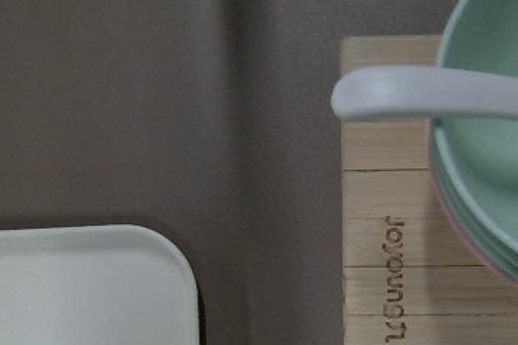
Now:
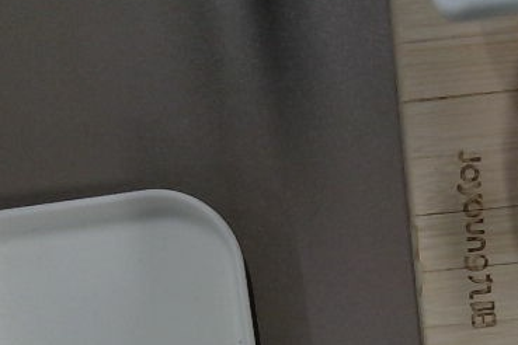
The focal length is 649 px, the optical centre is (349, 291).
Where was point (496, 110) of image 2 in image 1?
[422, 184]
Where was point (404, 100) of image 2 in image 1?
[344, 169]
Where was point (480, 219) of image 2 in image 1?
[400, 275]
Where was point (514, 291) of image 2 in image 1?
[424, 338]
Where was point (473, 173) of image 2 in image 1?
[397, 235]
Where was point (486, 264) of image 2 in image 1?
[402, 313]
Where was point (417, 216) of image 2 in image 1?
[346, 267]
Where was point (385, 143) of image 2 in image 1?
[329, 203]
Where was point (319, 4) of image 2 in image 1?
[284, 83]
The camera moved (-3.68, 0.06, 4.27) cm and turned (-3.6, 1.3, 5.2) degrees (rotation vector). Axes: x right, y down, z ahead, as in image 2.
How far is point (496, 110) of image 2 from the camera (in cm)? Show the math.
Match in image 1: (422, 184)
Lens distortion: small
Corrected for the turn = (422, 184) rotated by (3.6, -1.3, -5.2) degrees = (396, 136)
Disparity in x = 396 − 496 = -100 px
Pixels from centre = 396 − 349 = 47 px
Depth = (focal length × move right − pixels from centre × move ahead) ÷ disparity = (649 × (-3.68) − 47 × 4.27) ÷ (-100) = (-2388.32 − 200.69) ÷ (-100) = -2589.01 ÷ (-100) = 25.9 cm
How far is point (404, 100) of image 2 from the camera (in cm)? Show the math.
Match in image 1: (344, 169)
Lens distortion: small
Corrected for the turn = (344, 169) rotated by (3.6, -1.3, -5.2) degrees = (316, 128)
Disparity in x = 316 − 404 = -88 px
Pixels from centre = 316 − 349 = -33 px
Depth = (focal length × move right − pixels from centre × move ahead) ÷ disparity = (649 × (-3.68) − (-33) × 4.27) ÷ (-88) = (-2388.32 − (-140.91)) ÷ (-88) = -2247.41 ÷ (-88) = 25.5 cm
